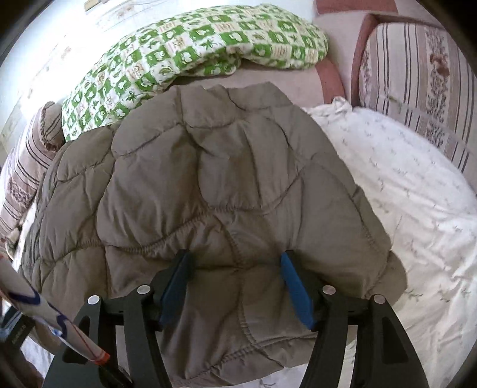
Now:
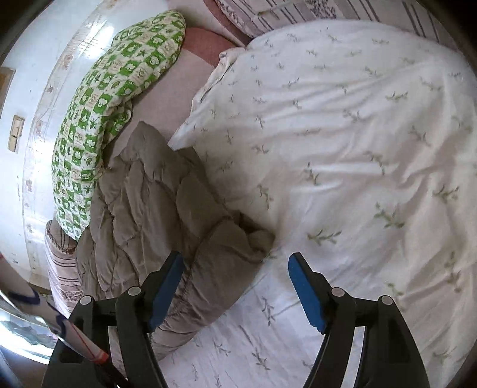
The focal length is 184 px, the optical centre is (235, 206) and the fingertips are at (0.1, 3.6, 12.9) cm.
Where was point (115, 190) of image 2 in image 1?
[215, 119]
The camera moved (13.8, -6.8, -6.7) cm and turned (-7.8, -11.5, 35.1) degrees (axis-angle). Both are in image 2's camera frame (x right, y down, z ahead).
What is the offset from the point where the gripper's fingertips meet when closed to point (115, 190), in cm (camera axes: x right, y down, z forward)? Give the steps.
In image 1: (215, 119)
Lens distortion: significant, but it mostly cancels in the depth
With the camera's turn undone = (215, 119) rotated by (7.8, 11.5, -35.1) degrees = (194, 109)
Shift in y = 109 − 190 = -81 px
Pixels from centre = 109 − 206 = -97 px
Depth = (focal length × move down − pixels from centre × move ahead) ÷ shift = (184 × (-6.8) − (-97) × (-6.7)) ÷ (-81) = (-1251.2 − 649.9) ÷ (-81) = -1901.1 ÷ (-81) = 23.5 cm
Right of the camera ≈ -18.3 cm
Down from the camera ≈ -2.4 cm
From the fingertips = (right, down, depth) − fingertips = (-18.3, -2.4, 23.5) − (0.1, 3.6, 12.9) = (-18.4, -6.0, 10.6) cm
Would the fingertips close on that exact spot? no
